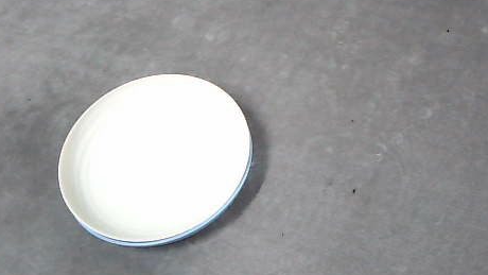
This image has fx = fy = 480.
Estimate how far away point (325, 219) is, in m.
0.446
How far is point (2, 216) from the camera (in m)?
0.525
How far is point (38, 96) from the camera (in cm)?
62.2
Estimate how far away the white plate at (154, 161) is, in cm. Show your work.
Real size ≈ 19.8 cm
Opposite edges: (67, 204), (243, 116)
Apparent size = sqrt((243 - 67)^2 + (204 - 116)^2) = 197 px
Distance = focal length * real size / apparent size = 480 * 19.8 / 197 = 48.2 cm
